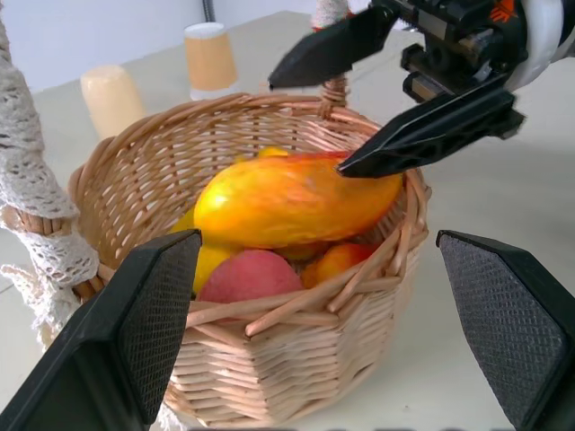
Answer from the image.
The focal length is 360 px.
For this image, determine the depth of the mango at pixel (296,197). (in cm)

~18.2 centimetres

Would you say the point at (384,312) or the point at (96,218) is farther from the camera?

the point at (96,218)

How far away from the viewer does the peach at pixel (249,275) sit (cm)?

~18.2 centimetres

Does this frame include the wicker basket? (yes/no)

yes

